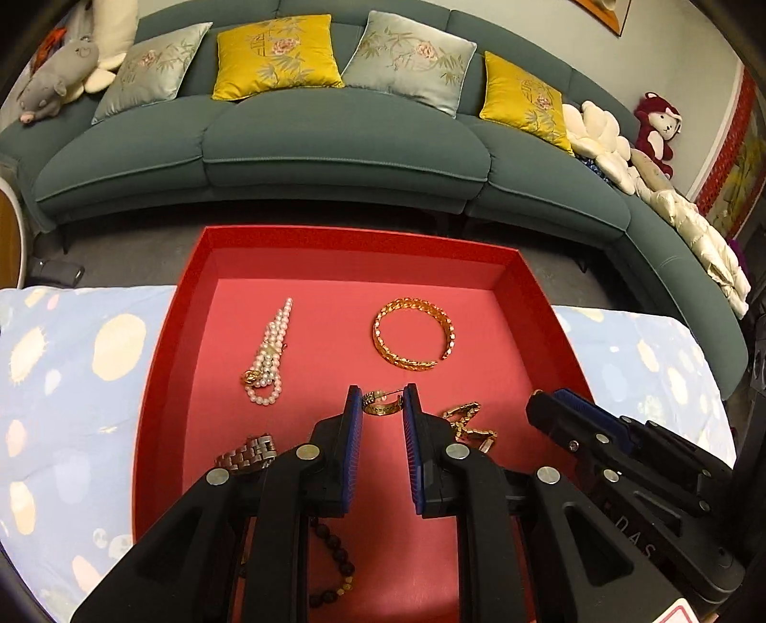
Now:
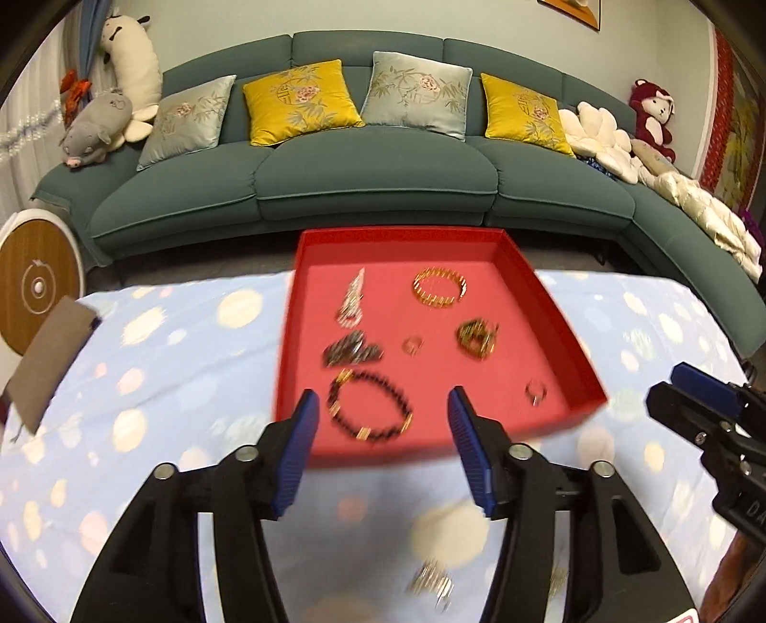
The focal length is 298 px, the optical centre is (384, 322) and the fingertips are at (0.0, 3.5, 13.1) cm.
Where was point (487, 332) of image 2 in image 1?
[487, 434]
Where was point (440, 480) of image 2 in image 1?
out of view
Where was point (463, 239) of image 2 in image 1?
[455, 256]
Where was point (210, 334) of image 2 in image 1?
[83, 385]
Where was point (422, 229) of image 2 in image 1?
[396, 236]
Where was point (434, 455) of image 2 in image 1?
out of view
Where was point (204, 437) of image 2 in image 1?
[88, 546]
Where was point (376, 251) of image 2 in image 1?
[323, 264]
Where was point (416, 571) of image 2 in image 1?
out of view
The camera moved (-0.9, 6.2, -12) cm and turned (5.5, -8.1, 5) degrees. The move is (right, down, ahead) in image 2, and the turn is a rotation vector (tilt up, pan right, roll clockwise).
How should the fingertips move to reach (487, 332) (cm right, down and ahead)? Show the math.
In image 1: (487, 434)
Lens distortion: small
Without the rotation = (487, 434) rotated by (-5.5, 8.1, -5) degrees = (555, 464)
Disparity in y = 464 − 332 = 132 px
Pixels from centre = 464 − 322 = 142 px
Depth = (focal length × move down − pixels from centre × move ahead) / disparity = (298 × 6.2 − 142 × (-12)) / 132 = (1847.6 − (-1704)) / 132 = 3551.6 / 132 = 26.9 cm
Right of the camera ≈ 9.7 cm
Down from the camera ≈ 1.0 cm
Offset = (right, down, depth) − fingertips = (9.7, 1.0, 26.9) − (0.0, 3.5, 13.1) = (9.7, -2.5, 13.8) cm
Between the fingers? no
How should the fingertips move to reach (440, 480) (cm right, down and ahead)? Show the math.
In image 1: out of view, so can't triangulate
Depth ≈ 18.4 cm
Right of the camera ≈ 3.9 cm
Down from the camera ≈ 11.0 cm
Offset = (right, down, depth) − fingertips = (3.9, 11.0, 18.4) − (0.0, 3.5, 13.1) = (3.9, 7.5, 5.3) cm
Between the fingers? no
